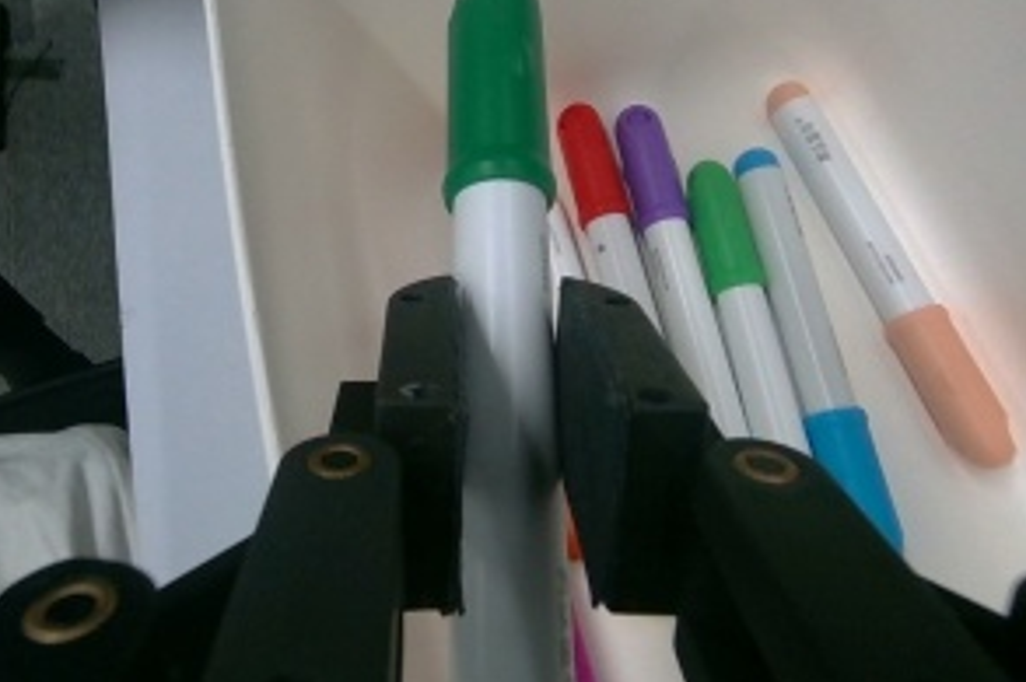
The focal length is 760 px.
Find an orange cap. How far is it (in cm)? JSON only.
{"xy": [964, 407], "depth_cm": 21.1}
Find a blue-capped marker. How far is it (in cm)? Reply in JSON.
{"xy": [835, 421], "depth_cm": 21.2}
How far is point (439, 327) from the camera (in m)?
0.09
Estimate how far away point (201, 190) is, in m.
0.30
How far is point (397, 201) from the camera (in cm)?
24.1
